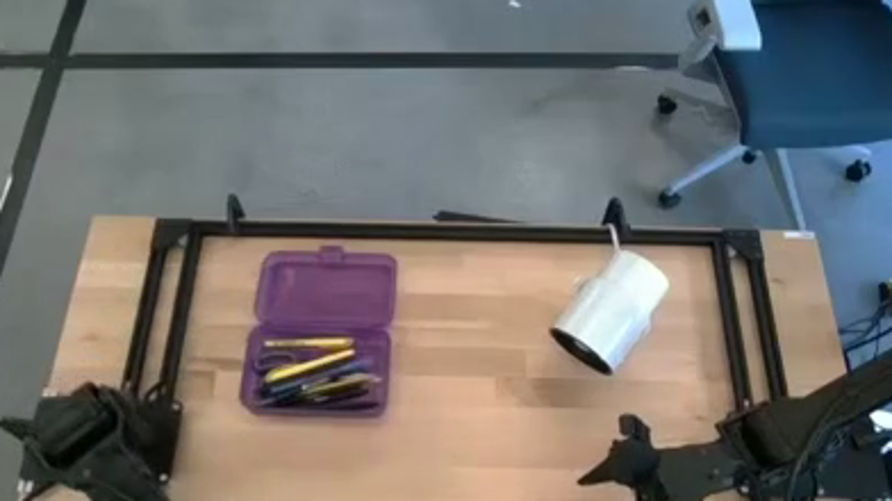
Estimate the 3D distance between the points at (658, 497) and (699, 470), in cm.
11.5
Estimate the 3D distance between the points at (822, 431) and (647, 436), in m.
0.213
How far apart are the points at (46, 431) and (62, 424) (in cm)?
1.4
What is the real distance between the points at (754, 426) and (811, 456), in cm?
16.0
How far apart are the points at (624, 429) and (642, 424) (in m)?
0.027
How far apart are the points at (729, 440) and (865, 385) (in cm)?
14.5
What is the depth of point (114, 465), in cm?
62.9
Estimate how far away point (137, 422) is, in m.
0.909
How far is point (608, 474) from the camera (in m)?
0.936
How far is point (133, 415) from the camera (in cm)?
91.0
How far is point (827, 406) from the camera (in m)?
0.762
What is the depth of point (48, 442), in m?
0.655
